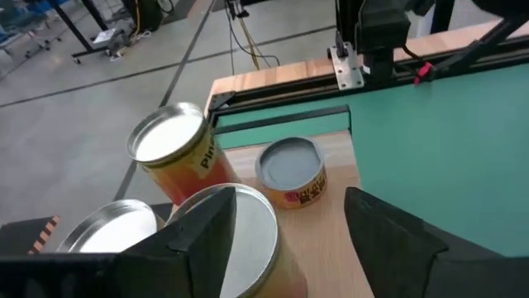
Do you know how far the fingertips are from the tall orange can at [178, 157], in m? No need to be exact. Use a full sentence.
The gap from the gripper tips to the tall orange can at [178, 157] is around 0.12 m.
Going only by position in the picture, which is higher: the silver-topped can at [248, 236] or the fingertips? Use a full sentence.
The fingertips are higher in the picture.
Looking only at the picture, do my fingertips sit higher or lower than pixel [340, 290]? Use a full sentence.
In the picture, the fingertips appear higher than pixel [340, 290].
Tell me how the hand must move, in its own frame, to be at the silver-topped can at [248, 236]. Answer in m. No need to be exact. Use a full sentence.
It's 0.02 m to the left, 0.03 m down and 0.02 m forward.
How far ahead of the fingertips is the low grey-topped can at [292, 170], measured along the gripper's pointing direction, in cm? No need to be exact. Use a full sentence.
The forward offset of the low grey-topped can at [292, 170] from the gripper's fingertips along the tool axis is 13 cm.
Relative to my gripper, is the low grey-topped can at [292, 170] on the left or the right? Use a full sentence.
To center on the low grey-topped can at [292, 170], the arm must translate right.
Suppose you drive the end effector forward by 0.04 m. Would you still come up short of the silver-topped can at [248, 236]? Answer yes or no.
No.
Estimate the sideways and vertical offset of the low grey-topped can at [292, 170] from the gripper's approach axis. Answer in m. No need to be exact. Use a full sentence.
The gripper should go 0.01 m to the right and 0.04 m down.
